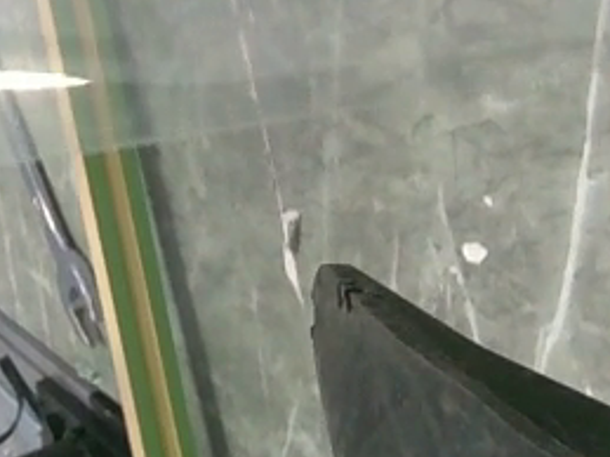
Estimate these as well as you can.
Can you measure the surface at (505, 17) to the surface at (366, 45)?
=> It's about 5 cm.
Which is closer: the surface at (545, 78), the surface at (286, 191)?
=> The surface at (545, 78) sits closer.
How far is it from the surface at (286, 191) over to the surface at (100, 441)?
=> It's about 29 cm.
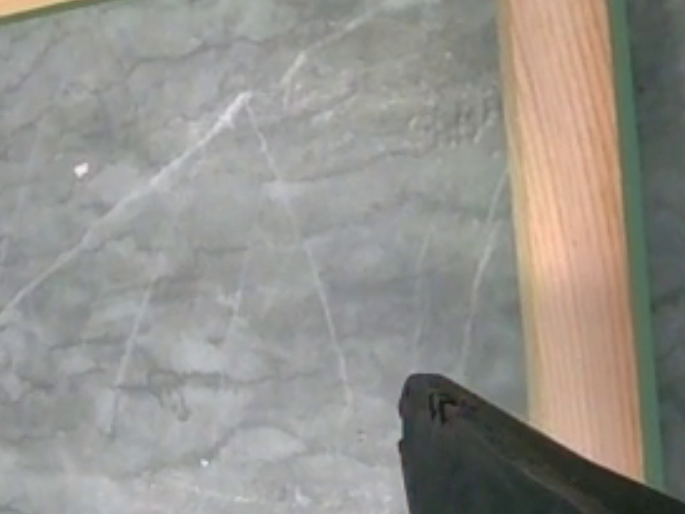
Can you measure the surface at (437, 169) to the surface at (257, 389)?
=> It's about 6 cm.
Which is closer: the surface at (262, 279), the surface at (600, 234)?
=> The surface at (600, 234) sits closer.
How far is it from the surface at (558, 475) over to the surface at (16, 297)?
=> It's about 18 cm.
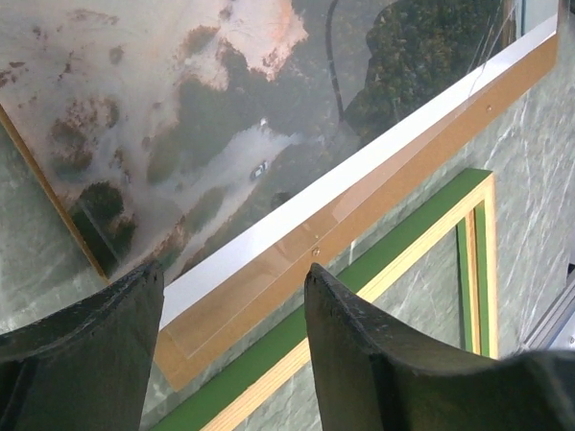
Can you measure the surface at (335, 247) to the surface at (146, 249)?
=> It's about 12 cm.
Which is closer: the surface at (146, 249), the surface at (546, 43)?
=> The surface at (146, 249) sits closer.
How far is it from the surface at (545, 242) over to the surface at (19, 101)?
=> It's about 55 cm.
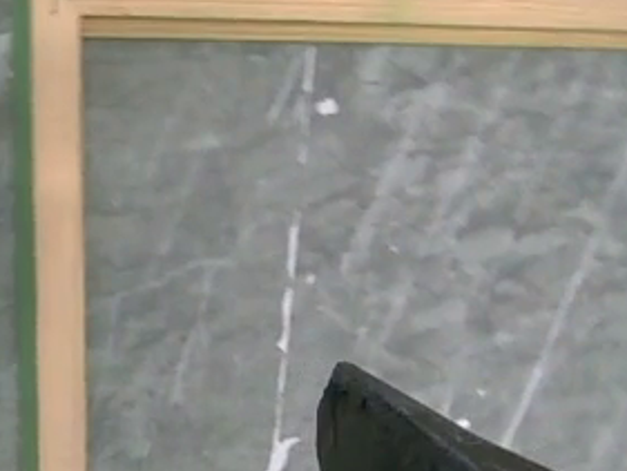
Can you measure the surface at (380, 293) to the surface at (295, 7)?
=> It's about 11 cm.
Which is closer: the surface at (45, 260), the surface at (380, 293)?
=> The surface at (45, 260) sits closer.
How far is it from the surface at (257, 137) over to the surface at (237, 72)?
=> It's about 2 cm.
